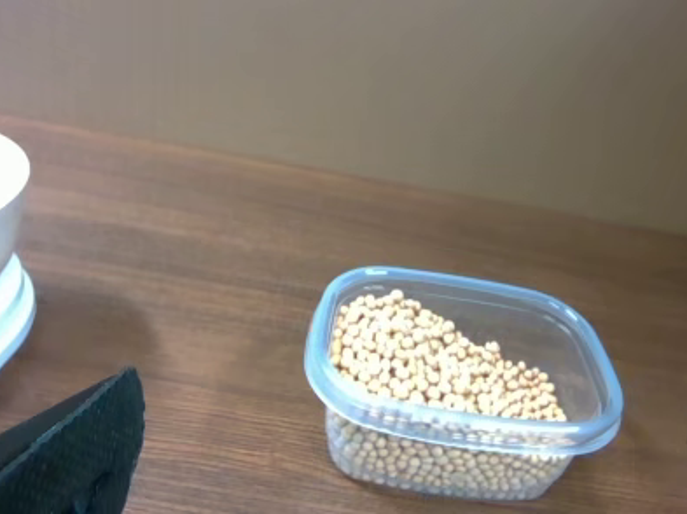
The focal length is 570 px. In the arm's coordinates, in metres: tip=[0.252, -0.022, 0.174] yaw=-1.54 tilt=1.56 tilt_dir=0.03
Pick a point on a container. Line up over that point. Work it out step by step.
Container: at (415, 446)
Where the gripper would land: below the image
Offset right in the image ≈ 0.028 m
Offset up in the image ≈ 0.118 m
Image right, in the arm's axes = (cos(yaw), sin(yaw)) = (cos(-1.54), sin(-1.54)) = (0.031, -1.000)
Image up, in the arm's axes = (-sin(yaw), cos(yaw)) = (1.000, 0.031)
Move = offset right × image right + offset up × image up = 0.028 × (0.031, -1.000) + 0.118 × (1.000, 0.031) = (0.119, -0.024) m
Target = tip + move = (0.252, -0.022) + (0.119, -0.024) = (0.371, -0.046) m
Length of the move = √(0.119² + (-0.024)²) = 0.121 m
Lined up before moving (within 0.02 m)? 0.121 ≥ 0.02, so no
